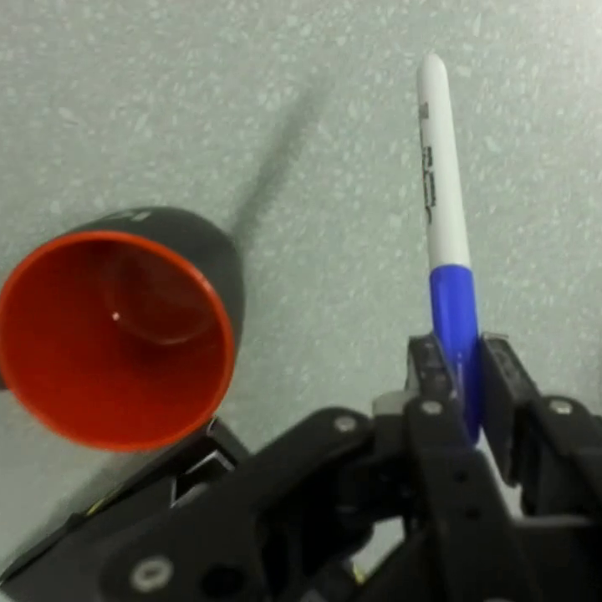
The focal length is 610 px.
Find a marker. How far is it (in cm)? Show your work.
Location: (455, 323)
Opposite edges: (428, 250), (468, 246)
Apparent span = sqrt((468 - 428)**2 + (250 - 246)**2) = 40 px
Actual span ~ 1.2 cm
Distance from the camera = focal length * actual span / apparent span = 610 * 1.2 / 40 = 18.3 cm
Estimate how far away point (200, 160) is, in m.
0.290
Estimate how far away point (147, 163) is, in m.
0.290
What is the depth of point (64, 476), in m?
0.347
